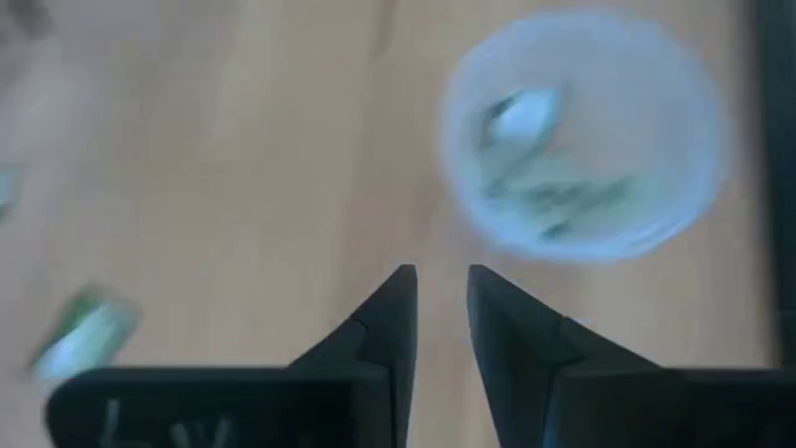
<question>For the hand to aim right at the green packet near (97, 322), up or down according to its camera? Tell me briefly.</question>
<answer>The gripper should go down.</answer>
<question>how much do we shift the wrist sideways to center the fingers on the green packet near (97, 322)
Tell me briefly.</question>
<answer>Approximately 18.9 cm to the left.</answer>
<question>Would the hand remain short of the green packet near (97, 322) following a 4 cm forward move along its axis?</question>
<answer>Yes</answer>
